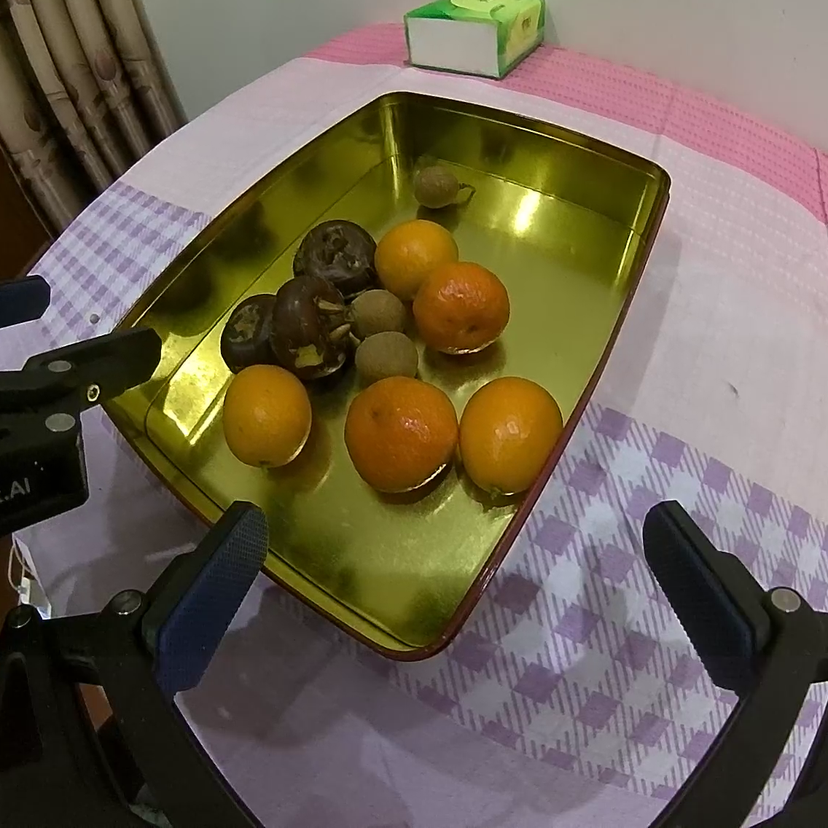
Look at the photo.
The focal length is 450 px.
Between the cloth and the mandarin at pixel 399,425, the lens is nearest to the mandarin.
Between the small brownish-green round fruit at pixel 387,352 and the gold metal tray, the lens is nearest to the small brownish-green round fruit.
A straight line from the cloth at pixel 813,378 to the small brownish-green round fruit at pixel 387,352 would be 214 mm long.
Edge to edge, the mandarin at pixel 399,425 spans 38 mm.
